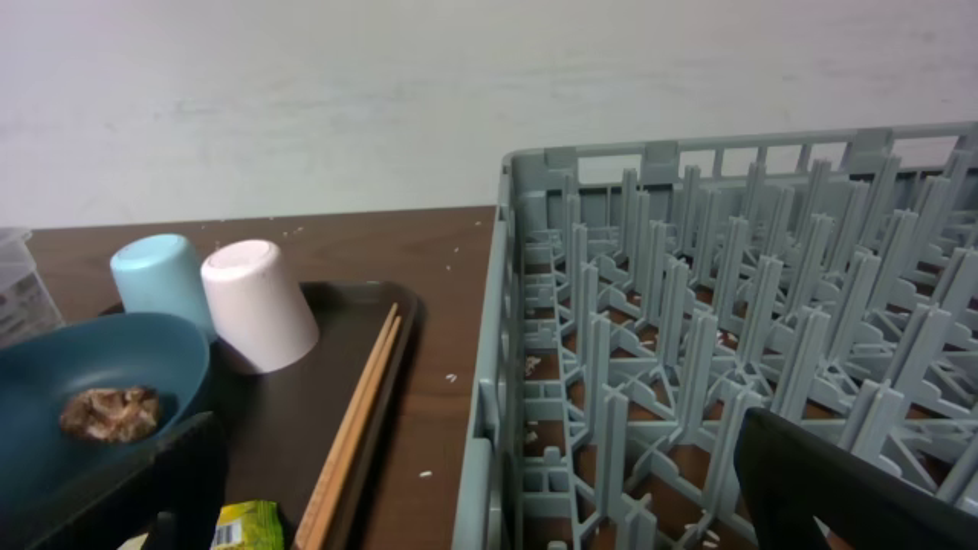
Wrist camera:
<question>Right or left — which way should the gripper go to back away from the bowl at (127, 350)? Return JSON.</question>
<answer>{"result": "right"}</answer>
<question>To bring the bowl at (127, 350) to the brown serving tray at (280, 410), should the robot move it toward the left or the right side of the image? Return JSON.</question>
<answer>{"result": "right"}</answer>
